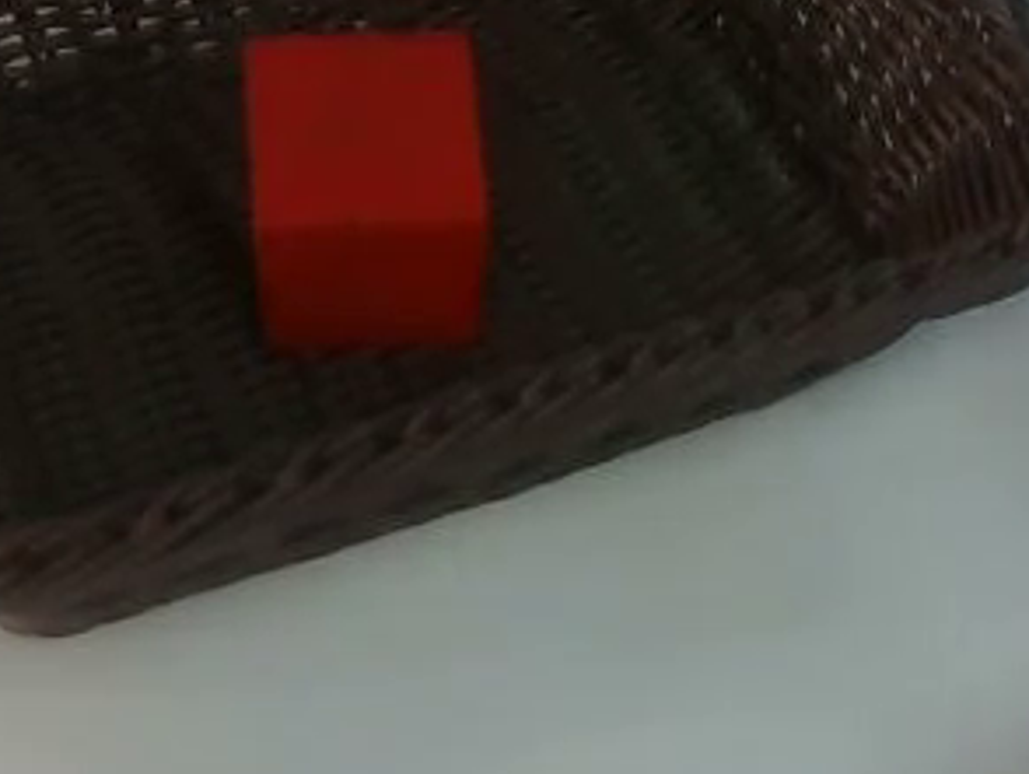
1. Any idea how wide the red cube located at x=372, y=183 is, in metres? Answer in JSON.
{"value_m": 0.05}
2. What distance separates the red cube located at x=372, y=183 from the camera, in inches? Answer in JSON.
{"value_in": 18}
